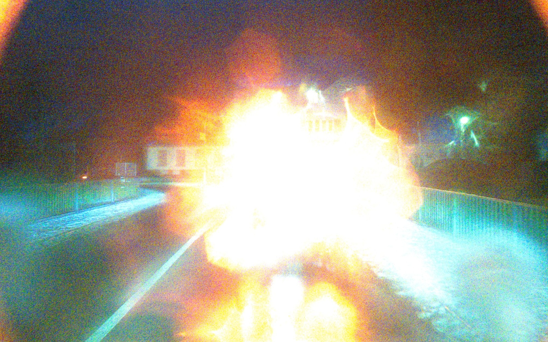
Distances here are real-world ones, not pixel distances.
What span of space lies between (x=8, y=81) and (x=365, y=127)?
20.9 m

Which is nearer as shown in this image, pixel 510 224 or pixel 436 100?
pixel 510 224

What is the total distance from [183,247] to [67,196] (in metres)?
6.96

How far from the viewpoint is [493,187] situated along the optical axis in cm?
1410

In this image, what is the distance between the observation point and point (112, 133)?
68879 millimetres

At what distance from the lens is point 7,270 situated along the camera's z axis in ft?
23.6

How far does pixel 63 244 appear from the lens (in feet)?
31.4

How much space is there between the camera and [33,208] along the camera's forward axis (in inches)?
475

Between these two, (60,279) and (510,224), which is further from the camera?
(510,224)

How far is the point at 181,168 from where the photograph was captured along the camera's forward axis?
54.7 meters

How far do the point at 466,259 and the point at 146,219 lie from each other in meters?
9.74

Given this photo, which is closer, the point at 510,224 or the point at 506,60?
the point at 510,224

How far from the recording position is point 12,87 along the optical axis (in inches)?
985

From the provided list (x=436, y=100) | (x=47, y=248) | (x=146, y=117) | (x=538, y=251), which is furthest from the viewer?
(x=146, y=117)

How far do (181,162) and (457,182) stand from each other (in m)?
42.5

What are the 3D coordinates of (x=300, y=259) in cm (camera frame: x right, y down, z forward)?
(45, 142, 791)

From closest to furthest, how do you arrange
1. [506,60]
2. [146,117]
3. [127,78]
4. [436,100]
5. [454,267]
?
1. [454,267]
2. [506,60]
3. [436,100]
4. [146,117]
5. [127,78]

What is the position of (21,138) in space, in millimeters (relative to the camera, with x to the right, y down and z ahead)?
(-11971, -1465, 22294)

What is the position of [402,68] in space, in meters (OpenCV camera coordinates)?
(4.36, -3.33, 15.86)

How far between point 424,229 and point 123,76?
76722 mm

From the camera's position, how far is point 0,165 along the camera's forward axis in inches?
1066

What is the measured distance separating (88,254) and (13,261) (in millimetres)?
1177

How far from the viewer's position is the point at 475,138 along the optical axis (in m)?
17.7
